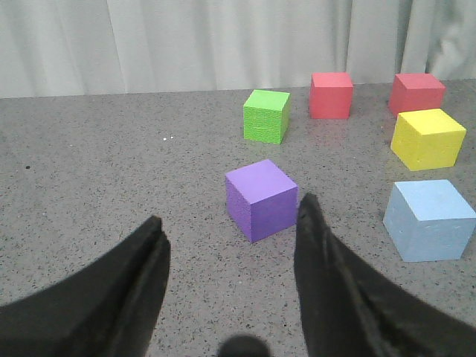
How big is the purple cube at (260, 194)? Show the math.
Actual size ≈ 8.1 cm
Endpoints: (250, 165), (275, 232)
Apparent size = √((275 − 250)² + (232 − 165)²) = 72 px
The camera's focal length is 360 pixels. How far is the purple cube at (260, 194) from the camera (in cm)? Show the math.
Depth = focal length × actual size ÷ apparent size = 360 × 8.1 ÷ 72 = 40.5 cm
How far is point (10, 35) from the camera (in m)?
0.677
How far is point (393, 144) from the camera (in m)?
0.542
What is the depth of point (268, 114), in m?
0.545
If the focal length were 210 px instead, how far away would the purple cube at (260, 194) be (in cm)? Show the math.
Depth = focal length × actual size ÷ apparent size = 210 × 8.1 ÷ 72 = 23.6 cm
